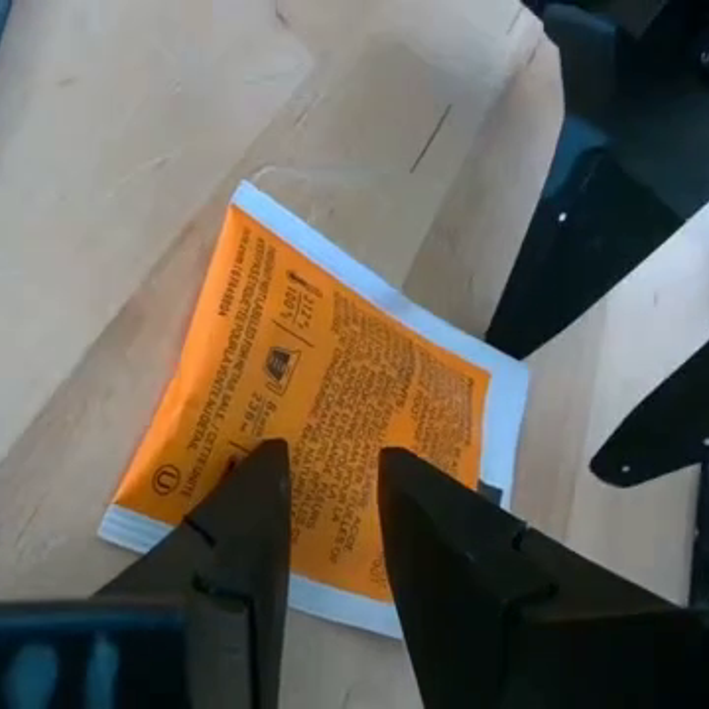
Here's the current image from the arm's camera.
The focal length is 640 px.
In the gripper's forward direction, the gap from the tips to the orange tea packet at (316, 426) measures 0.009 m.
